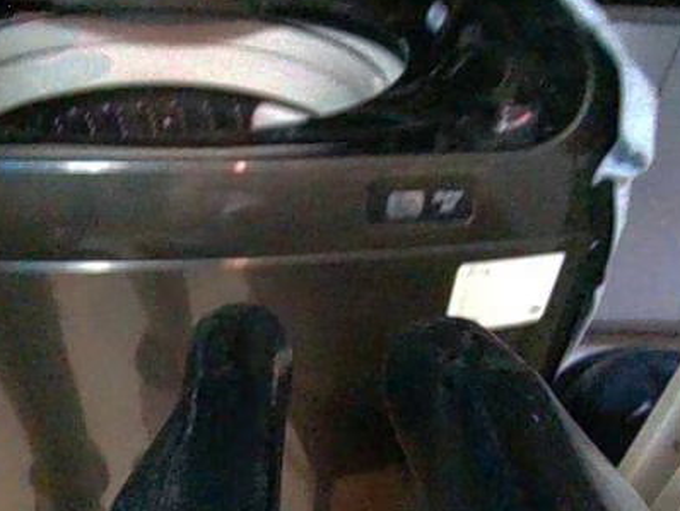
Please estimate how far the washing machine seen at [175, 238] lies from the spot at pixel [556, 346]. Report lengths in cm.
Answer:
23.7 cm
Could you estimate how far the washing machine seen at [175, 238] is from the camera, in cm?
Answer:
I'd say 32.0 cm.
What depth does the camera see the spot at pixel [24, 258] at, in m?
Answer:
Maybe 0.321 m.
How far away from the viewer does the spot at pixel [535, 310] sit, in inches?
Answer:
Close to 15.6 in.
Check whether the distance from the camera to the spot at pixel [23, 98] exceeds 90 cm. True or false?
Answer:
false
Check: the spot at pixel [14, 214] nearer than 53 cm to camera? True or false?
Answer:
true
